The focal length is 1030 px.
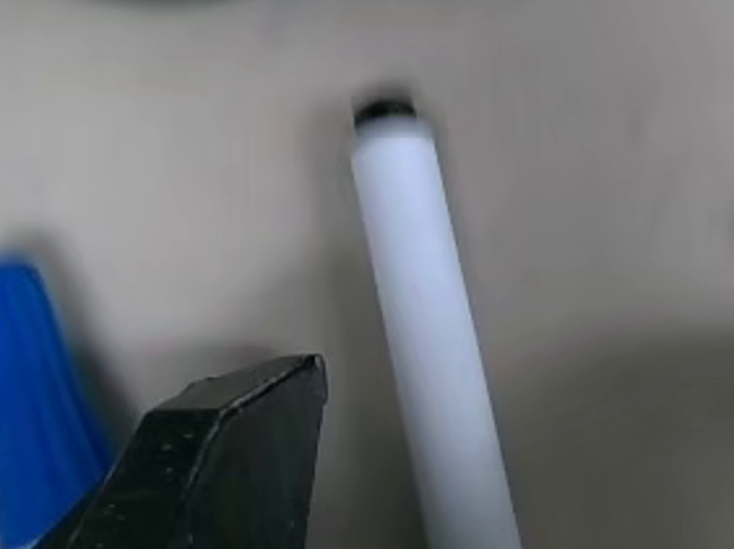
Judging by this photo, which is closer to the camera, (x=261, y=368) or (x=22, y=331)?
(x=261, y=368)

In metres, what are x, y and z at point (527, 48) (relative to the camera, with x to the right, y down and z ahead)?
(0.019, -0.027, 0.121)

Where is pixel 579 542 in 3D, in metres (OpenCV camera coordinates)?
(0.022, 0.028, 0.104)

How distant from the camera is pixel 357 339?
0.12 meters

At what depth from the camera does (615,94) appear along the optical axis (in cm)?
11.8

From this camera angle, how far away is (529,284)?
0.11m

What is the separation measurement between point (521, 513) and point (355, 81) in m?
0.05

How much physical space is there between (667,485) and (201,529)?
0.174ft

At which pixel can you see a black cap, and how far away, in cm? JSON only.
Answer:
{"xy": [386, 110], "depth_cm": 11.8}

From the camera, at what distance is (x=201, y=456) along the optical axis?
0.07 meters

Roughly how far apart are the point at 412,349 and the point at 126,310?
3.5cm

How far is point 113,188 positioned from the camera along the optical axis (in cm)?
12.6

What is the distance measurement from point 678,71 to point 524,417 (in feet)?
0.15

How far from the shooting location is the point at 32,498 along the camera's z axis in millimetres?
110

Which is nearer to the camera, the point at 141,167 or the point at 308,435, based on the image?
the point at 308,435

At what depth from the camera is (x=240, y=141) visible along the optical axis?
0.12 m

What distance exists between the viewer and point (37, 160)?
0.424 feet

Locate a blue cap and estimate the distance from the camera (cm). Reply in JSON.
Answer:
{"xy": [19, 401], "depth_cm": 11.4}
